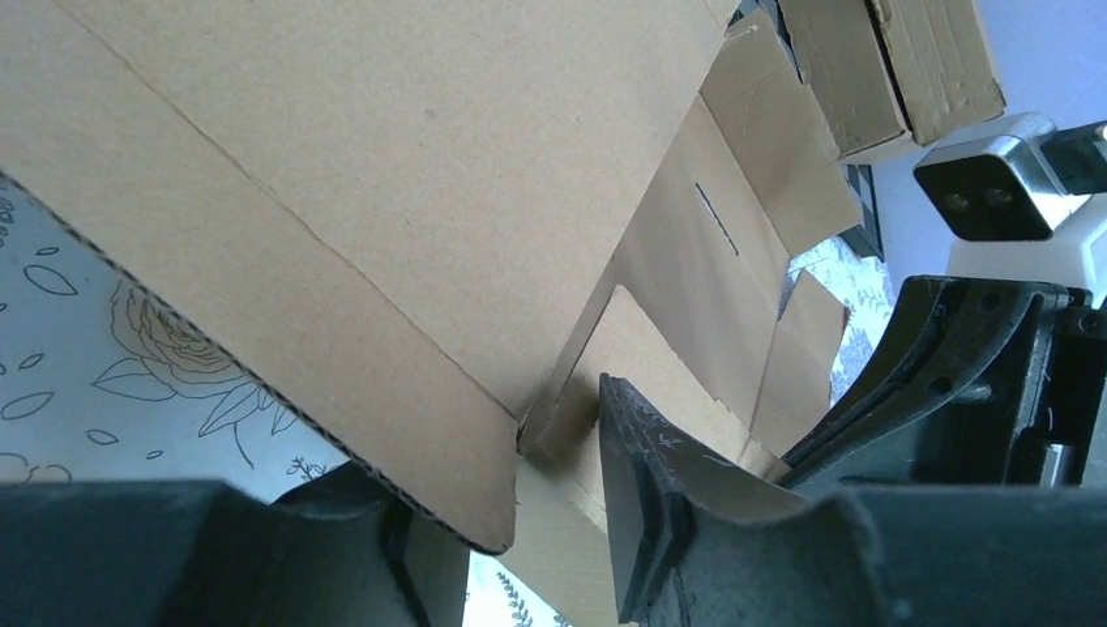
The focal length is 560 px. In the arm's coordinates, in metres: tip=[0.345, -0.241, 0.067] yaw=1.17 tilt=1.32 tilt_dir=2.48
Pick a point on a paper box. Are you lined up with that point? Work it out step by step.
Paper box: at (359, 169)
Where the gripper would land if lowered straight down: (547, 390)
Error right in the image ~ -0.067 m
Error up in the image ~ 0.027 m
Image right, in the arm's axes = (cos(yaw), sin(yaw)) = (cos(1.17), sin(1.17)) = (0.390, 0.921)
Image up, in the arm's axes = (-sin(yaw), cos(yaw)) = (-0.921, 0.390)
Move = error right * image right + error up * image up = -0.067 * (0.390, 0.921) + 0.027 * (-0.921, 0.390) = (-0.051, -0.051) m
Goal = tip + move = (0.345, -0.241) + (-0.051, -0.051) = (0.294, -0.292) m
Length of the move = sqrt((-0.051)**2 + (-0.051)**2) = 0.072 m
Lined up (within 0.02 m)? 0.072 >= 0.02, so no
